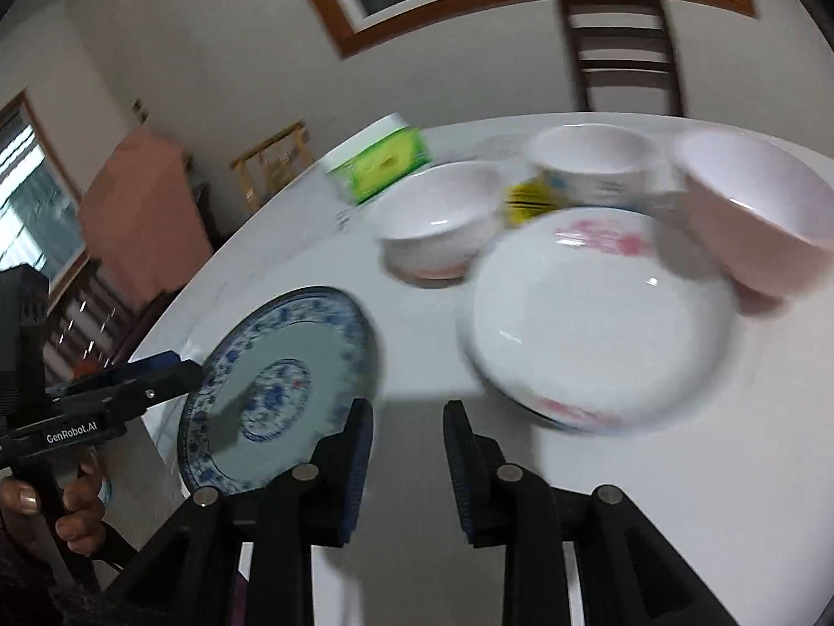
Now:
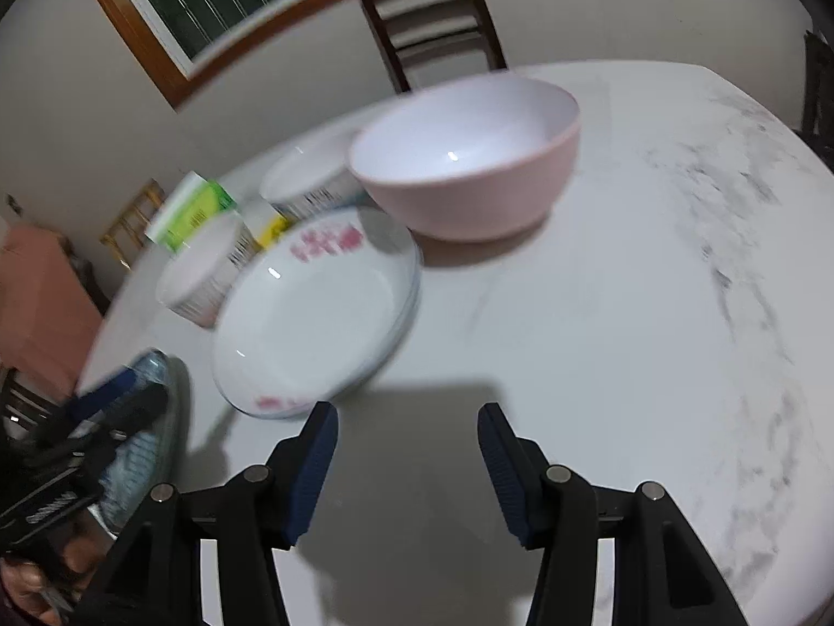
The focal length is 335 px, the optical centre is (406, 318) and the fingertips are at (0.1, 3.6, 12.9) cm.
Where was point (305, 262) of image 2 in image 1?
[577, 251]
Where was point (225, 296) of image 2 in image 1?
[477, 255]
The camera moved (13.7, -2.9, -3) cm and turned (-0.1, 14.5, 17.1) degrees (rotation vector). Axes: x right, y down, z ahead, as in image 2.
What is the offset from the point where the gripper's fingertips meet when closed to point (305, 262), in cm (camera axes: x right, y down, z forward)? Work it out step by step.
Match in image 1: (577, 251)
Lens distortion: too large to triangulate
Depth by eye ≈ 28.4 cm
Right of the camera ≈ -9.0 cm
Down from the camera ≈ -4.9 cm
Offset = (right, down, depth) - fingertips = (-9.0, -4.9, 28.4) - (0.1, 3.6, 12.9) = (-9.1, -8.5, 15.5) cm
Between the fingers? no
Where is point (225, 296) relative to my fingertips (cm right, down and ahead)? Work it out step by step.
Match in image 1: (477, 255)
Lens distortion: too large to triangulate
Depth by eye ≈ 26.4 cm
Right of the camera ≈ -16.0 cm
Down from the camera ≈ -1.9 cm
Offset = (right, down, depth) - fingertips = (-16.0, -1.9, 26.4) - (0.1, 3.6, 12.9) = (-16.1, -5.5, 13.5) cm
Between the fingers? no
